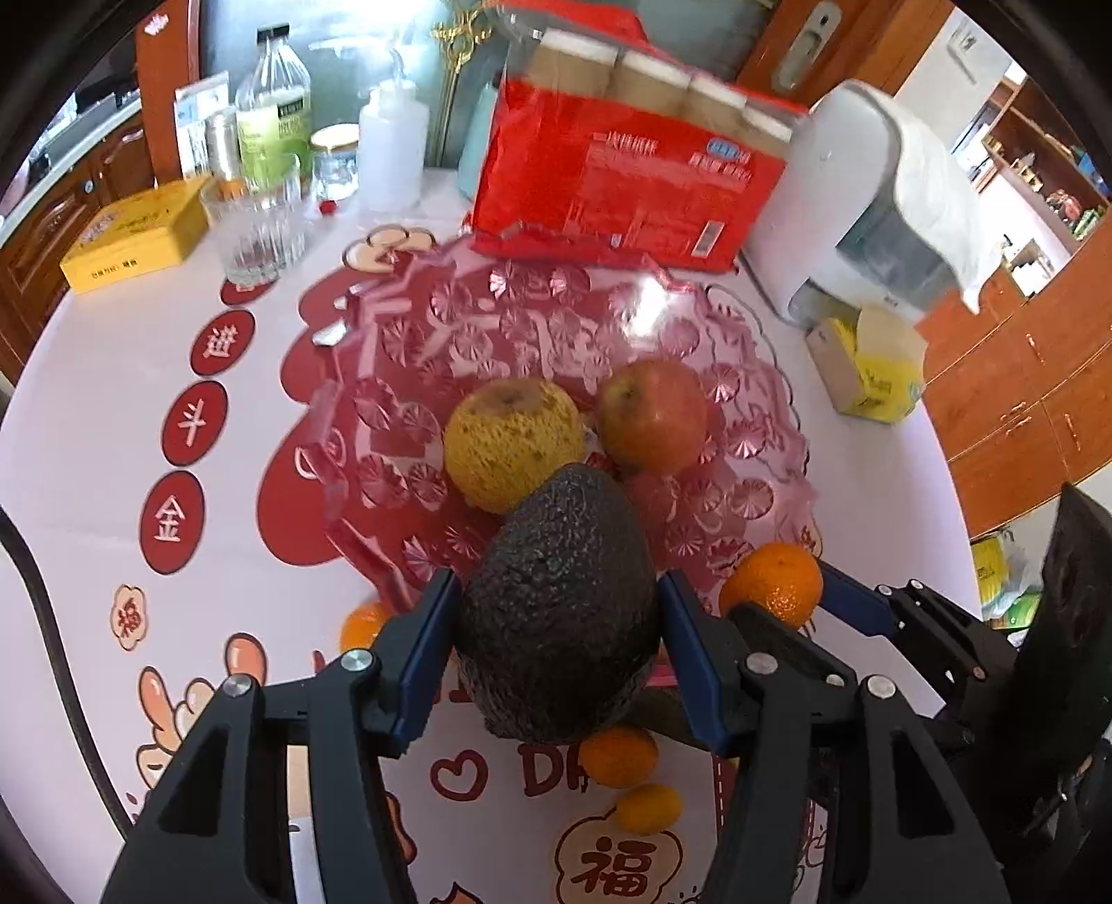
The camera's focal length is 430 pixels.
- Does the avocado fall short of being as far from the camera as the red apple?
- yes
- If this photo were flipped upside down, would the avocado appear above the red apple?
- yes
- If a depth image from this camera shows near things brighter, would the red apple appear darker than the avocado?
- yes
